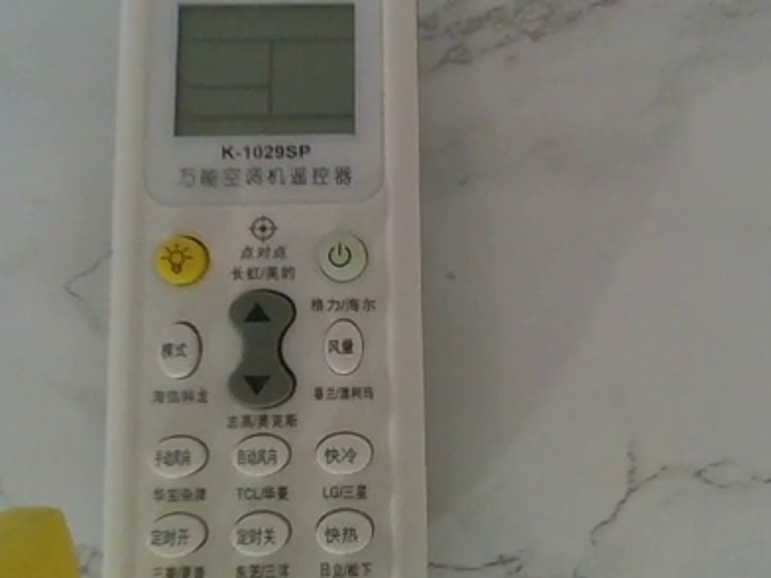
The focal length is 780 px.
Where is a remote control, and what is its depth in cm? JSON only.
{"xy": [266, 571], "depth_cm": 11.5}
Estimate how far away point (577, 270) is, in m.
0.146
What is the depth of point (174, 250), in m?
0.120
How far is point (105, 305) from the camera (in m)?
0.142
